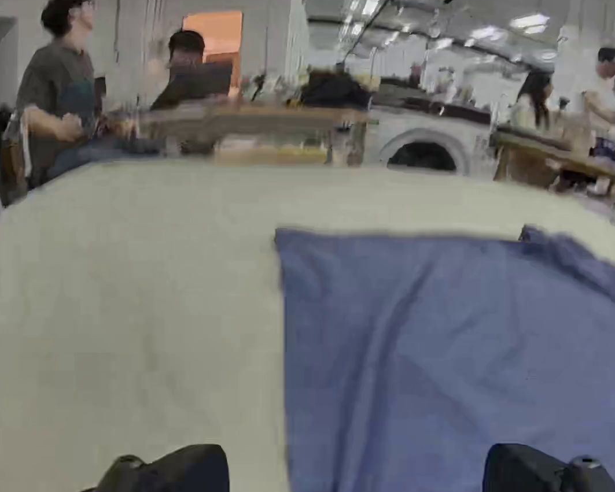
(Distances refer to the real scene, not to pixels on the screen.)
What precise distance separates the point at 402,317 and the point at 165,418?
251mm

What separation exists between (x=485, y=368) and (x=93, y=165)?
4.442ft

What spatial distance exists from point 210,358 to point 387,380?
0.16 meters

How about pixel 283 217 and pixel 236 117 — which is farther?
pixel 236 117

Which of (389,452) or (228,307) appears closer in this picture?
(389,452)

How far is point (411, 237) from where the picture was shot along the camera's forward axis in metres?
0.51

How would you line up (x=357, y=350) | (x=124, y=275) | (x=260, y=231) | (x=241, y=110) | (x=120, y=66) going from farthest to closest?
1. (x=120, y=66)
2. (x=241, y=110)
3. (x=260, y=231)
4. (x=124, y=275)
5. (x=357, y=350)

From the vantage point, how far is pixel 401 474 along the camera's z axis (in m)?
0.18

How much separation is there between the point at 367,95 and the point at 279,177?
2.282 ft

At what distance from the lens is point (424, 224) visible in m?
0.61

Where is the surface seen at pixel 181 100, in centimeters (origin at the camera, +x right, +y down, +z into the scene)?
(-52.1, -60.1, 123.0)

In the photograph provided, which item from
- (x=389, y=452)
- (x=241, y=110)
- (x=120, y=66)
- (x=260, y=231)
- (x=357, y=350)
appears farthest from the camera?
(x=120, y=66)

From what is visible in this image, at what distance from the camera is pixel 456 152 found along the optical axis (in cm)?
139.7

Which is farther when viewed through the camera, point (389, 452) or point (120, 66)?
point (120, 66)

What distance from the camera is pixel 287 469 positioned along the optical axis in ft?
0.61

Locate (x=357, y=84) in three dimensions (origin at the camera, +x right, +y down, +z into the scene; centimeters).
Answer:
(18.6, -68.2, 127.6)

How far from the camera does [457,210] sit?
2.363ft

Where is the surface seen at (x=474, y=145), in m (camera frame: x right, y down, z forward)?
(0.755, -0.492, 1.369)

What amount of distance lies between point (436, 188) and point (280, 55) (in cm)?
572.5

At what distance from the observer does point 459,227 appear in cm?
61.6

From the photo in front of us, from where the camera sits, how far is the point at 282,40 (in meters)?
5.36

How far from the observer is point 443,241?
1.651ft

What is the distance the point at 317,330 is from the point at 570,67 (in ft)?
24.41
